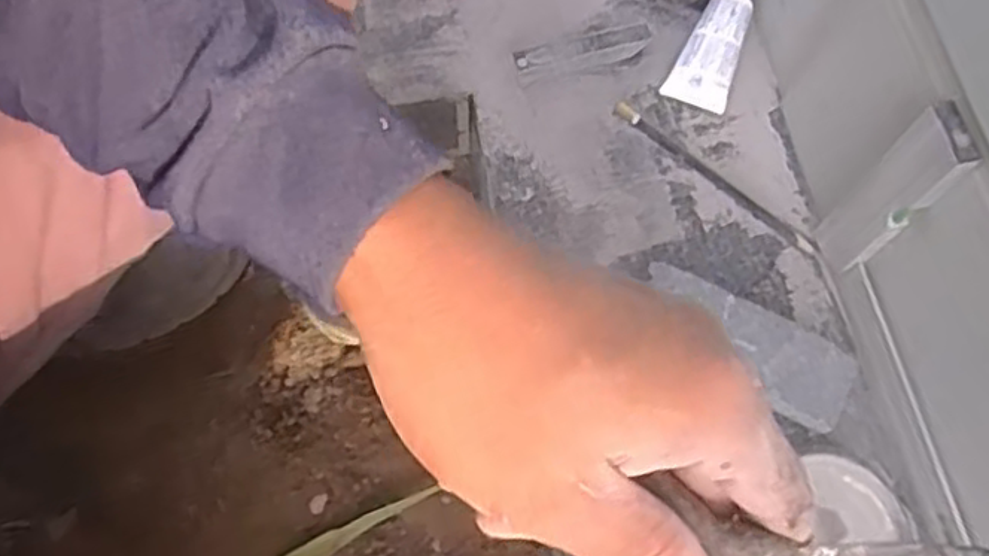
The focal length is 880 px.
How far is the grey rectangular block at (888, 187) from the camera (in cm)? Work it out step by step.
Edges: (821, 255), (967, 127)
Actual span ≈ 11.0 cm
Apparent span = √((967 - 821)² + (255 - 127)²) = 194 px
Distance from the camera = focal length × actual span / apparent span = 880 × 11.0 / 194 = 49.9 cm
